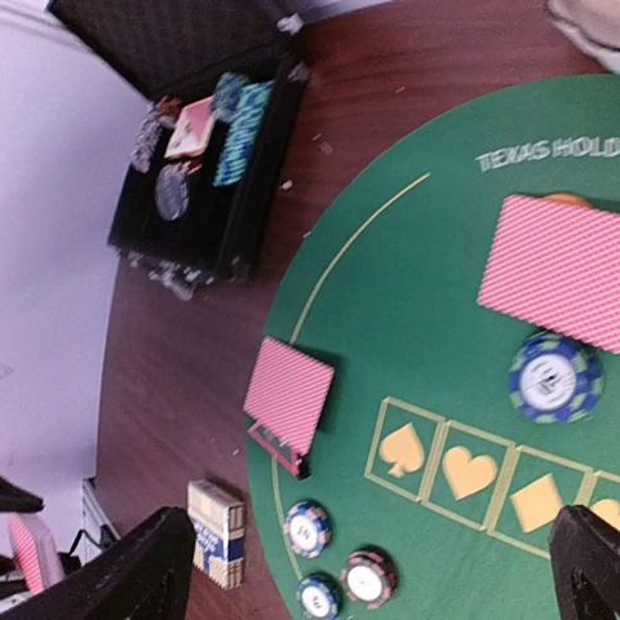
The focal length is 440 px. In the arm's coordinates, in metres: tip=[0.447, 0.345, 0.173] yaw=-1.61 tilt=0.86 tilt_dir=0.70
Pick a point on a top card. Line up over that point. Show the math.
Top card: at (570, 265)
Where the gripper would land: (549, 449)
Offset right in the picture ~ 0.019 m
Offset up in the picture ~ 0.093 m
Picture right, in the arm's axes = (cos(yaw), sin(yaw)) = (cos(-1.61), sin(-1.61)) = (-0.039, -0.999)
Picture up, in the arm's axes = (-sin(yaw), cos(yaw)) = (0.999, -0.039)
Move = offset right * picture right + offset up * picture up = 0.019 * (-0.039, -0.999) + 0.093 * (0.999, -0.039) = (0.092, -0.023) m
New position = tip + move = (0.447, 0.345) + (0.092, -0.023) = (0.539, 0.322) m
Length of the move = sqrt(0.092**2 + (-0.023)**2) = 0.095 m
Lined up already (within 0.02 m)? 0.095 >= 0.02, so no
